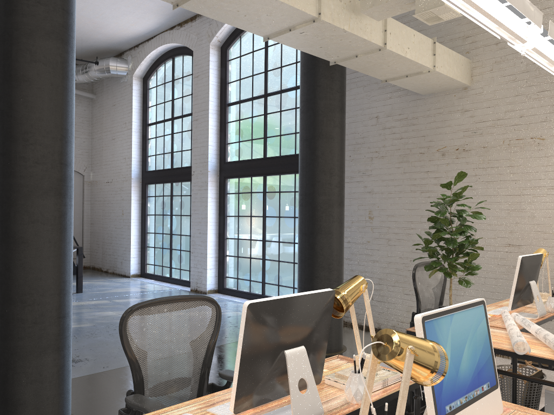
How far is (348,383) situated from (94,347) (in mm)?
4188

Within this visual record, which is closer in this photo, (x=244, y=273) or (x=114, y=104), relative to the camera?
(x=244, y=273)

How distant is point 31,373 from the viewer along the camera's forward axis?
123 inches

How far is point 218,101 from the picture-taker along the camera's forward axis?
9205 mm

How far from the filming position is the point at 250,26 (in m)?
3.79

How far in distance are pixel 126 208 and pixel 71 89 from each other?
27.4 feet

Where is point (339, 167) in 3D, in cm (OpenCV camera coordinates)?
(69, -52, 531)

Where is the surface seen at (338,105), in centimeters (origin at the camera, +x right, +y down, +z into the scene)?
(68, -121, 529)

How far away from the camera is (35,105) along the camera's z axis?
123 inches

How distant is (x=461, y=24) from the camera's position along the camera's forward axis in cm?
553

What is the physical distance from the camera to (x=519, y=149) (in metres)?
5.07

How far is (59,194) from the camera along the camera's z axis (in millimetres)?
3241

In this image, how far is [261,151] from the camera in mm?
8460

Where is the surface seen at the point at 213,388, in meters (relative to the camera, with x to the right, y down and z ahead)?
(-0.35, 0.96, 2.65)

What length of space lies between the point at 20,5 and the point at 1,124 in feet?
2.54

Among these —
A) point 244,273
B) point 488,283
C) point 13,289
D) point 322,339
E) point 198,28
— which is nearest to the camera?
point 322,339

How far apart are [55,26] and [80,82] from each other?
9.64 metres

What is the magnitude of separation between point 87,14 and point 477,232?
27.4ft

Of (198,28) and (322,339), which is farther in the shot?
(198,28)

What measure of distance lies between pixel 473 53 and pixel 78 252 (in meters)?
7.39

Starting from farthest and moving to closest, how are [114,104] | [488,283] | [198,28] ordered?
1. [114,104]
2. [198,28]
3. [488,283]

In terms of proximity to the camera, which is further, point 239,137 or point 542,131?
point 239,137

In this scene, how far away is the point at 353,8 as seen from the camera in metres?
3.91
